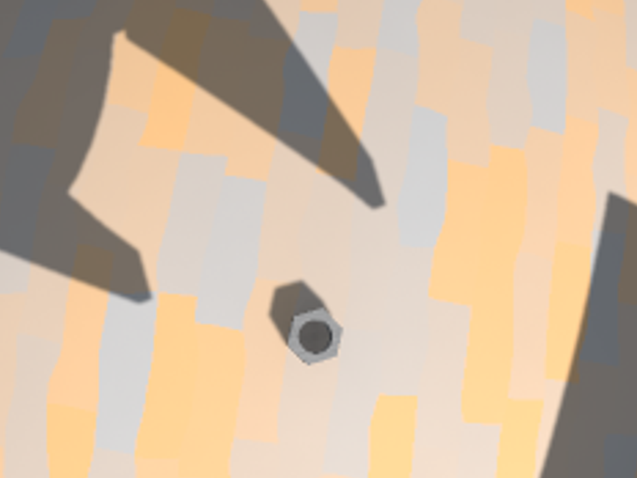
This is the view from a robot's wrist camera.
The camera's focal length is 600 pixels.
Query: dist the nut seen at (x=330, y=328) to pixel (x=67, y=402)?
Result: approx. 7.3 cm
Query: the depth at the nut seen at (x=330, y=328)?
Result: approx. 15.2 cm
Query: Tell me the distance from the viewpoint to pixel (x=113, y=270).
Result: approx. 15.5 cm
